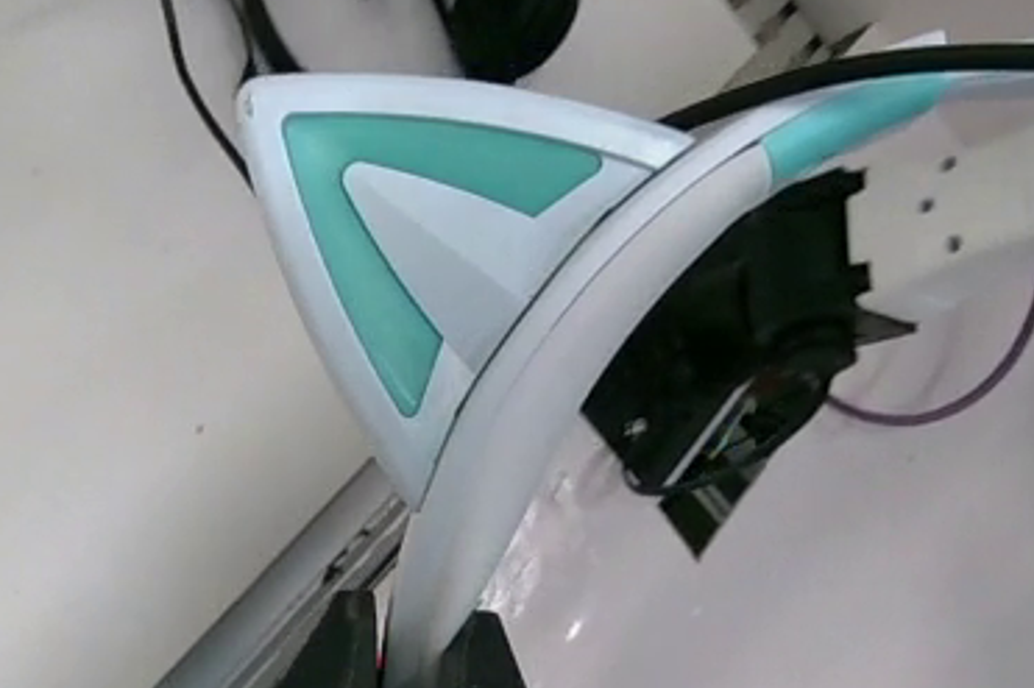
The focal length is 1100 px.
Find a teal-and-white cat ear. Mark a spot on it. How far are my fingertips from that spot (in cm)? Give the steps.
Where the fingertips would meet: at (420, 623), depth ≈ 14.9 cm
Teal-and-white cat ear: at (425, 204), depth ≈ 12.7 cm
Ahead = object depth - fingertip depth = 12.7 - 14.9 = -2.2 cm
Right of the fingertips ≈ 0.1 cm
Down from the fingertips ≈ -5.1 cm
Straight-line distance = sqrt(ahead^2 + right^2 + down^2) = sqrt((-2.2)^2 + 0.1^2 + (-5.1)^2) = 5.6 cm
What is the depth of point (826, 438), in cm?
67.7
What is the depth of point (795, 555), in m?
0.651
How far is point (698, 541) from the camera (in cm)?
61.8
